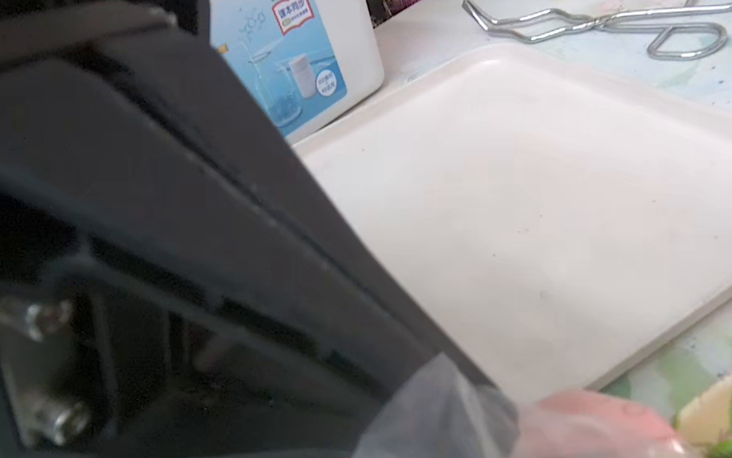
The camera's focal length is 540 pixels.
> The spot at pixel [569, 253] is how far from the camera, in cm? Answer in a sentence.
The depth of the spot at pixel [569, 253] is 23.1 centimeters.
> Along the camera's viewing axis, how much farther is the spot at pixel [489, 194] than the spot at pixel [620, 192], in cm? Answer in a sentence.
Taking the spot at pixel [620, 192] as the reference, the spot at pixel [489, 194] is farther away by 4.1 centimeters.
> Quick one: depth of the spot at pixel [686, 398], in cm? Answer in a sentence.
The estimated depth of the spot at pixel [686, 398] from the camera is 15.9 centimeters.
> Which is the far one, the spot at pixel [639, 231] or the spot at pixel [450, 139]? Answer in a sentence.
Between the spot at pixel [639, 231] and the spot at pixel [450, 139], the more distant from the lens is the spot at pixel [450, 139].
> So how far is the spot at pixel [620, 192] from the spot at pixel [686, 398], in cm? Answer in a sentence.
A string stretched from the spot at pixel [620, 192] to the spot at pixel [686, 398] would measure 11.4 centimeters.
